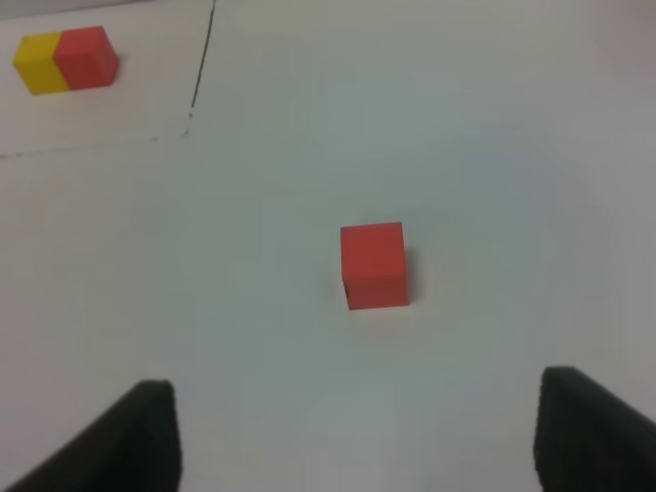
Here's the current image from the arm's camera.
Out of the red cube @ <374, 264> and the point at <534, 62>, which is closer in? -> red cube @ <374, 264>
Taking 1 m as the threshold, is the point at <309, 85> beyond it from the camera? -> No
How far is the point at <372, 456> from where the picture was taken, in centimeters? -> 33.7
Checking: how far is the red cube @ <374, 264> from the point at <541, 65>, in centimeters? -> 26.6
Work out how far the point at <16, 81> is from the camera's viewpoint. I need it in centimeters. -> 59.1
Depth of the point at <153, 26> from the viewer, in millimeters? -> 623
